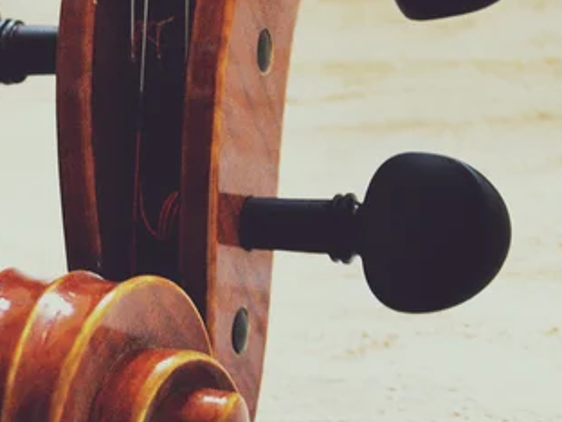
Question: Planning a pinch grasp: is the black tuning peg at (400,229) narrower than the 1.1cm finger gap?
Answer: No

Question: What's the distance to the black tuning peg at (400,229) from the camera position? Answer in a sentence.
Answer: The distance between the camera and the black tuning peg at (400,229) comes out to 26.9cm.

